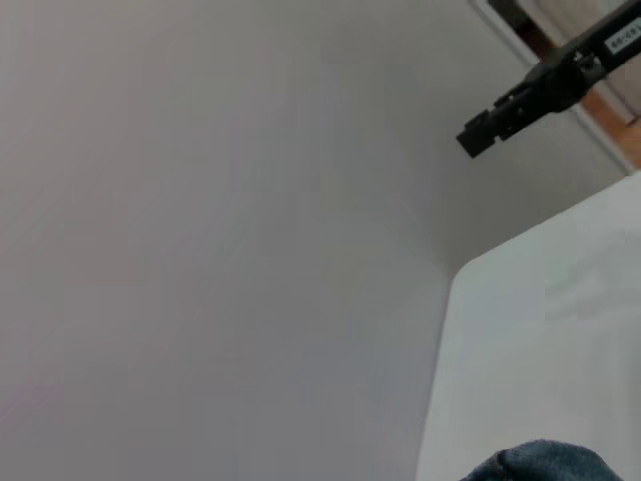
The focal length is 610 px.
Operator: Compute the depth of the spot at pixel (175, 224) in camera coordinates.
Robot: I'd say 52.4 centimeters.
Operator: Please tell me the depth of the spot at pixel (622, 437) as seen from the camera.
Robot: It's roughly 39.6 centimeters from the lens.
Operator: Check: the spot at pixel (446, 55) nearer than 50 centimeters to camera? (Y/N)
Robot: N
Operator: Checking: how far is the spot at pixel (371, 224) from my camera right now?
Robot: About 65.1 centimeters.
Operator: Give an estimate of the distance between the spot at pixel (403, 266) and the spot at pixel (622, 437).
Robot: Roughly 29.4 centimeters in a straight line.
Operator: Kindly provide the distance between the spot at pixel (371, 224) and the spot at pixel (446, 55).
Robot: approx 33.7 centimeters
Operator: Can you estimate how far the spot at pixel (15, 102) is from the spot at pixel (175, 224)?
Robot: Just about 15.8 centimeters.
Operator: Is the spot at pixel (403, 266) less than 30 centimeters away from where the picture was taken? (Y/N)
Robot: N
